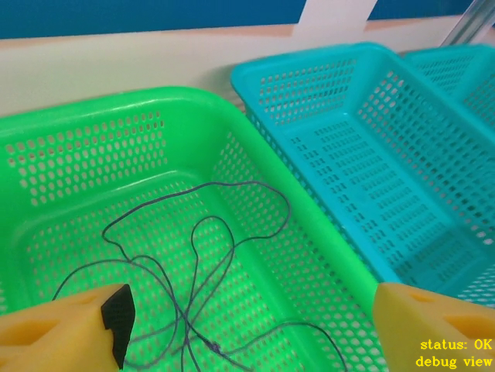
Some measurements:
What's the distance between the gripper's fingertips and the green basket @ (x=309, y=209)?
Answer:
approx. 16.3 cm
